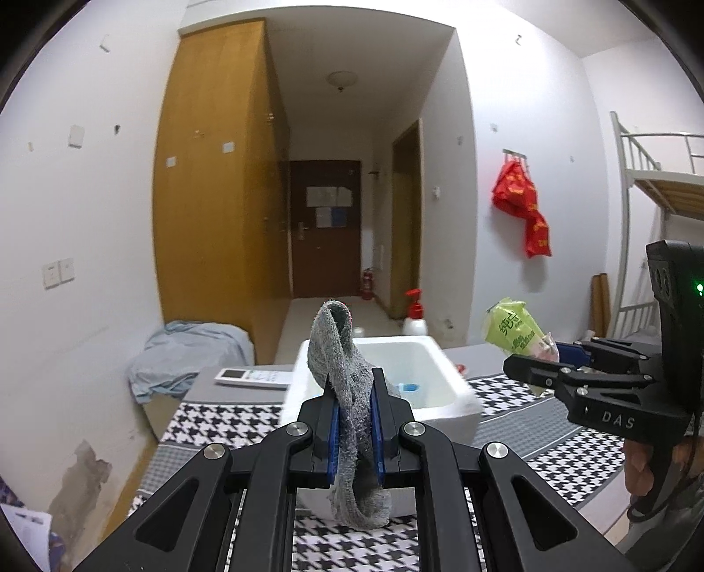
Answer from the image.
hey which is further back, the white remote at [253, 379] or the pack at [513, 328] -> The white remote
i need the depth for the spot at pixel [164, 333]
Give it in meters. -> 1.278 m
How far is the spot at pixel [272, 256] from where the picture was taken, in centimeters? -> 225.1 cm
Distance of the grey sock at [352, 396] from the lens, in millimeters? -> 97 mm
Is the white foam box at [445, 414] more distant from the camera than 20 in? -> No
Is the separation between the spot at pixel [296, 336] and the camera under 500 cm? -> Yes
